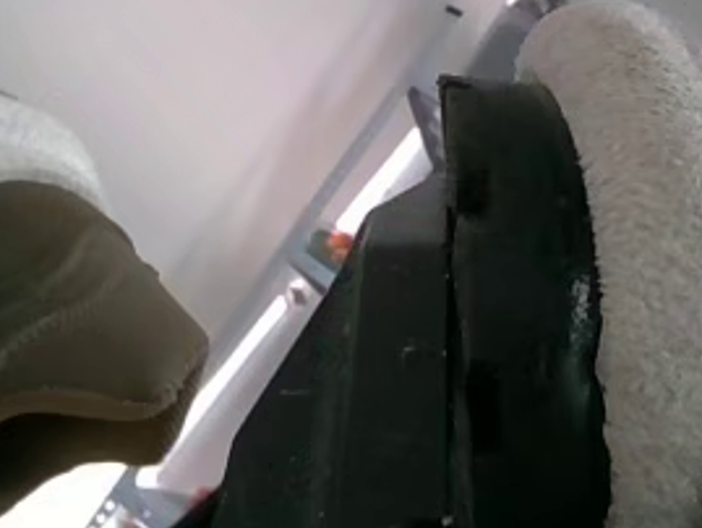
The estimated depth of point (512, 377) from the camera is 2.5 inches.
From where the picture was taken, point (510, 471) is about 2.4 inches away.
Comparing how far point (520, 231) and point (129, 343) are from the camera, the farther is point (129, 343).
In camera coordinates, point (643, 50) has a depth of 3.0 inches.
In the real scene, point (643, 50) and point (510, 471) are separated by 1.3 inches, point to point.
